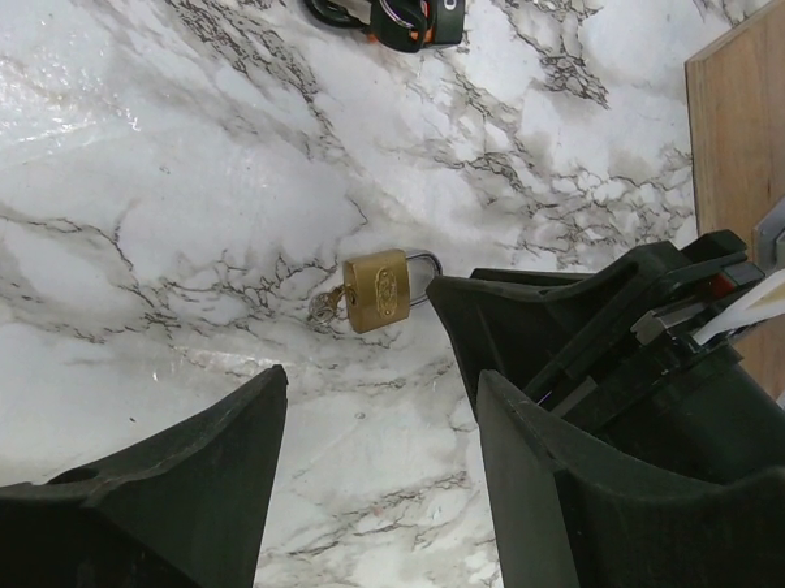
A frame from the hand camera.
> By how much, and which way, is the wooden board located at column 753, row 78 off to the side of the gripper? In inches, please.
right by 11.1
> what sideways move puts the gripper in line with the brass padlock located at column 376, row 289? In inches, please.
left by 0.3
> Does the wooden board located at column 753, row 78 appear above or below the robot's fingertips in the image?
above
